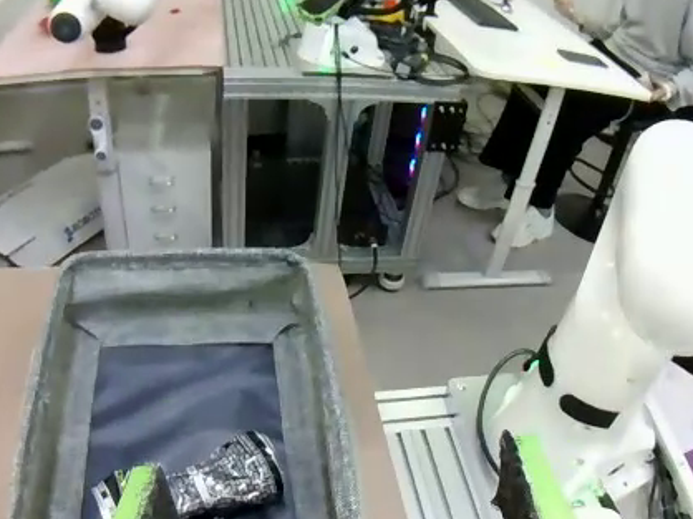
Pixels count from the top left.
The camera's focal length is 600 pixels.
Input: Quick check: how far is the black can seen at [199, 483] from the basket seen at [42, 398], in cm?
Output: 13.1 centimeters
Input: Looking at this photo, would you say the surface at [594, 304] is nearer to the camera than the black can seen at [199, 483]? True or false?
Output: false
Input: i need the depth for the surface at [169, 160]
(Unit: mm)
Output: 1610 millimeters
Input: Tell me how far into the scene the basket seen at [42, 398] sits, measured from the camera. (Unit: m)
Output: 0.387 meters
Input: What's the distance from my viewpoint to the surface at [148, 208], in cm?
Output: 167.2 centimeters
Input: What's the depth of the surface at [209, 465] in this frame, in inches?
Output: 15.8 inches
